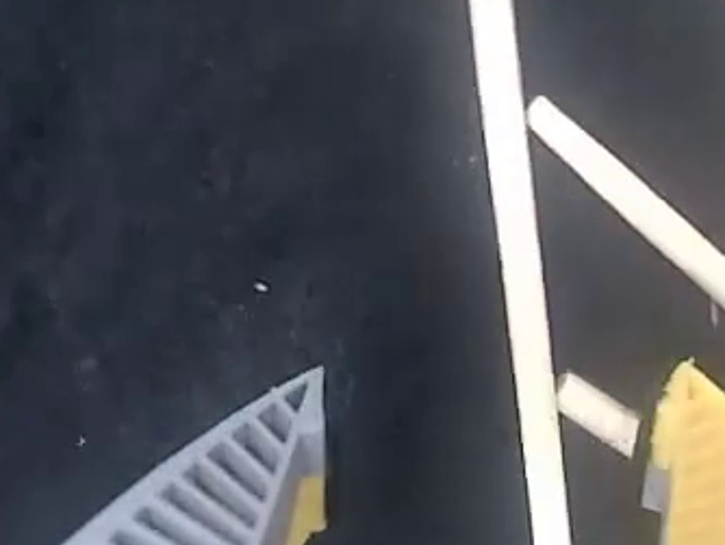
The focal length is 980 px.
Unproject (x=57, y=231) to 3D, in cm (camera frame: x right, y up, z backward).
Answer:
(-4.4, 0.6, -14.8)

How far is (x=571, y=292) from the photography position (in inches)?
5.79

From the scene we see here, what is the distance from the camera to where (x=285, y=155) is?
0.144m

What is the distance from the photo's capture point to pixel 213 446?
116mm

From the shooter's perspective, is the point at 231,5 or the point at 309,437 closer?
the point at 309,437

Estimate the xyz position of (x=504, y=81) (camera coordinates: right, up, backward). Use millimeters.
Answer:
(21, 28, -142)

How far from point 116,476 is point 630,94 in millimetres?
96

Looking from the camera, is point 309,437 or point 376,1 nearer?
point 309,437

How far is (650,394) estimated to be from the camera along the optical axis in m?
0.149

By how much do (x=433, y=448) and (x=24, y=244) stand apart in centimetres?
6.7

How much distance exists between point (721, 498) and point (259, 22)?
0.088m

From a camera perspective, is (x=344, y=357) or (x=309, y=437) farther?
(x=344, y=357)

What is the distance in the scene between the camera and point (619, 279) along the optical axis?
14.6 centimetres

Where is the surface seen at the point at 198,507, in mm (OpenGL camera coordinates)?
(-17, -25, -106)

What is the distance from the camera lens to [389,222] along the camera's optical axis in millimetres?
146

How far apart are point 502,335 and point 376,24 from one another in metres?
0.049

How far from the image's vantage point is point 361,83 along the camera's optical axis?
14.2 cm

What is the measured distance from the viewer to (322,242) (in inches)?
5.77

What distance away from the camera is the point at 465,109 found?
14.2cm

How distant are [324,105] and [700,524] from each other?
77 mm

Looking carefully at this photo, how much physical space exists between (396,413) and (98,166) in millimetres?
57
